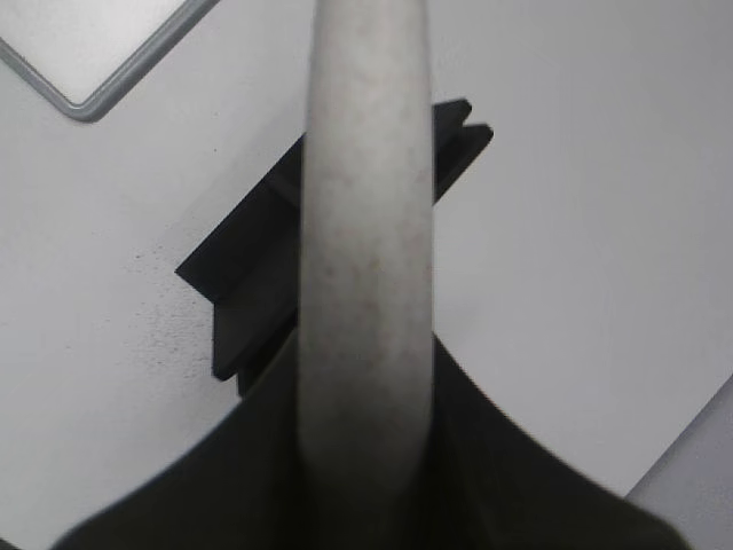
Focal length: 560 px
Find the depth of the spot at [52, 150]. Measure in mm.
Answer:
About 308 millimeters
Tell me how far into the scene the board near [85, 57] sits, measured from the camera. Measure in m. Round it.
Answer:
About 0.30 meters
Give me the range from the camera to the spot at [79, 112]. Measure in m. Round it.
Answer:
About 0.30 meters
